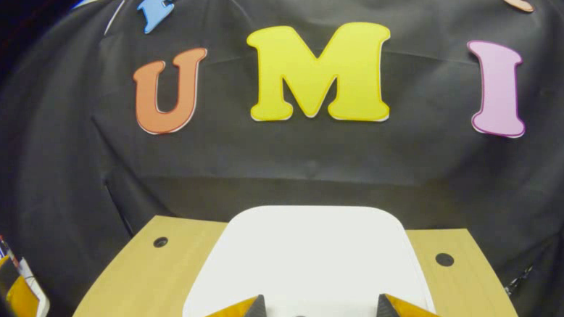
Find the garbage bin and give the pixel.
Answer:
(307, 261)

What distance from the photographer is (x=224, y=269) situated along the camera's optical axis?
18.1 cm

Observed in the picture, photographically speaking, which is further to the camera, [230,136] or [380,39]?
[230,136]

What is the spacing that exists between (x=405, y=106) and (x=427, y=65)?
0.460 feet

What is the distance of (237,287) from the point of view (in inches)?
6.29

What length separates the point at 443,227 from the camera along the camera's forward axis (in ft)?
1.838

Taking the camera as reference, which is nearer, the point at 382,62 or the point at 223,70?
the point at 382,62

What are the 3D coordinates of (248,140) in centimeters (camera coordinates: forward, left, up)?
(61.8, 9.1, 5.7)

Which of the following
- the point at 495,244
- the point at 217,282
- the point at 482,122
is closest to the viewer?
the point at 217,282

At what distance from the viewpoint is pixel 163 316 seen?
1.166 ft

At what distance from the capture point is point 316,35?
500 mm

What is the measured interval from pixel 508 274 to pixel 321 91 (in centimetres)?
103.6

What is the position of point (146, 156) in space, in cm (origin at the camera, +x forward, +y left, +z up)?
(72.3, 48.6, 3.7)

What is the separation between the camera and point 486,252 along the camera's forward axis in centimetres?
49.1

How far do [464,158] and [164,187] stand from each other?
93.0 cm

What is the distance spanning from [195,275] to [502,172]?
894 millimetres

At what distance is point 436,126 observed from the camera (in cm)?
46.3

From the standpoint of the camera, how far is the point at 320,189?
0.600m
